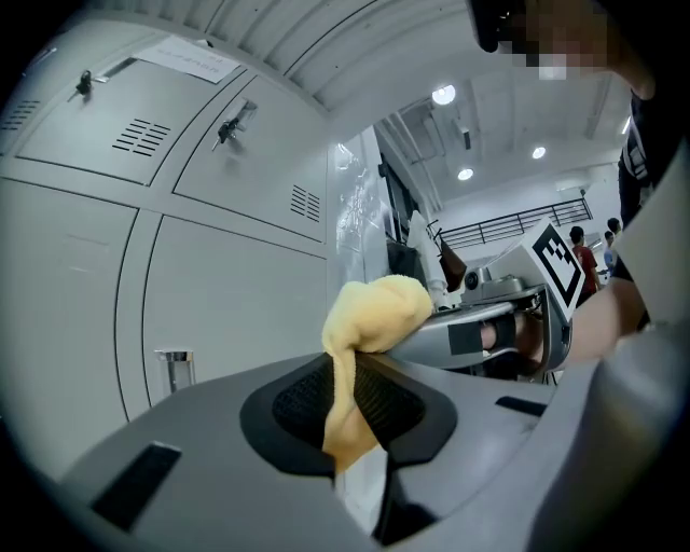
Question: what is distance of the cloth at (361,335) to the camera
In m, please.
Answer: 0.102 m

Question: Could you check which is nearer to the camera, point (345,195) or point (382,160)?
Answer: point (345,195)

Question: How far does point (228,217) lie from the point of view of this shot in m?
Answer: 0.183 m

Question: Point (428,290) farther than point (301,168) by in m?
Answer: 0.627 m

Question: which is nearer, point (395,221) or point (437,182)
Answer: point (395,221)

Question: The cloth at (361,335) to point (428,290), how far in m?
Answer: 0.966 m

